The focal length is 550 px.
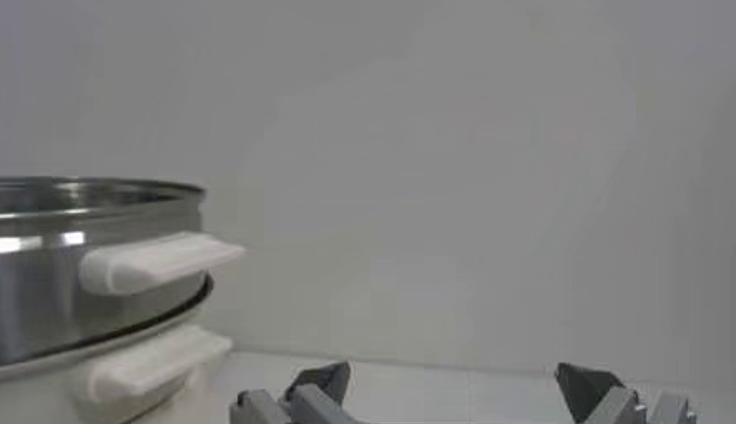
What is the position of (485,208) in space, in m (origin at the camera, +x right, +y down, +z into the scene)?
(0.128, -0.003, 0.580)

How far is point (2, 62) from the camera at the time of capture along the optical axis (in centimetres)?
71.1

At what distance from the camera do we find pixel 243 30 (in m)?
0.635

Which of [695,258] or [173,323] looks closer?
[173,323]

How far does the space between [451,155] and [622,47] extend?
0.658ft

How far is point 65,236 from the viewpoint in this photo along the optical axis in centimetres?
28.0

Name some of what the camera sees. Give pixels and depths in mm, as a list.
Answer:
- steamer [27,336]: 271 mm

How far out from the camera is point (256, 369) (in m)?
0.609

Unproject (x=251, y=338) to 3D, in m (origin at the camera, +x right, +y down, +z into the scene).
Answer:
(-0.141, 0.156, 0.679)

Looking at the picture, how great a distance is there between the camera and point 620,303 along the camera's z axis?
1.797 feet

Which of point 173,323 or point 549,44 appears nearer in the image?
point 173,323

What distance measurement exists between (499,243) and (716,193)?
0.732 ft

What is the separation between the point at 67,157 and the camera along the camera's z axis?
71.2cm

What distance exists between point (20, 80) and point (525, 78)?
1.961 feet

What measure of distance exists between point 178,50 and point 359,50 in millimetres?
210

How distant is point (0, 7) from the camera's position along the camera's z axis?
0.699m

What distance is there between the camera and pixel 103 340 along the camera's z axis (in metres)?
0.300

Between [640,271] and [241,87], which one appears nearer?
[640,271]
